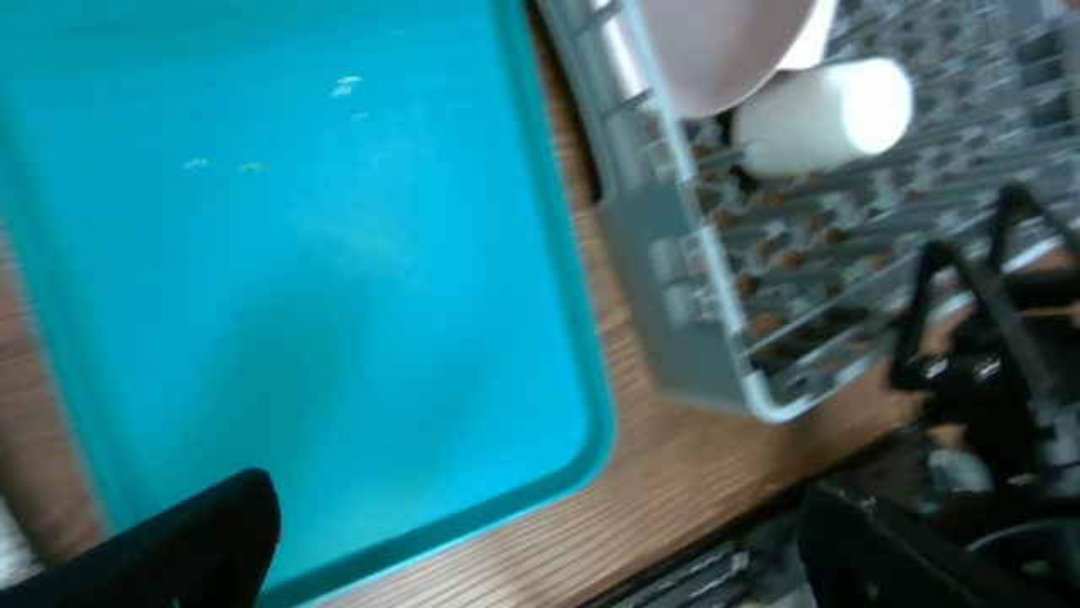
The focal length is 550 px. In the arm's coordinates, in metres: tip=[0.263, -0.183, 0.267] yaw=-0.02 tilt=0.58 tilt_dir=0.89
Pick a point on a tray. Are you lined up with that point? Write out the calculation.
Tray: at (282, 195)
Where the gripper would land: (377, 351)
Error right in the image ≈ -0.056 m
Error up in the image ≈ 0.095 m
Image right, in the arm's axes = (cos(yaw), sin(yaw)) = (cos(-0.02), sin(-0.02)) = (1.000, -0.020)
Image up, in the arm's axes = (-sin(yaw), cos(yaw)) = (0.020, 1.000)
Move = error right * image right + error up * image up = -0.056 * (1.000, -0.020) + 0.095 * (0.020, 1.000) = (-0.054, 0.096) m
Target = tip + move = (0.263, -0.183) + (-0.054, 0.096) = (0.209, -0.087) m
Length of the move = sqrt((-0.054)^2 + 0.096^2) = 0.110 m
Lined up (within 0.02 m)? 0.110 >= 0.02, so no
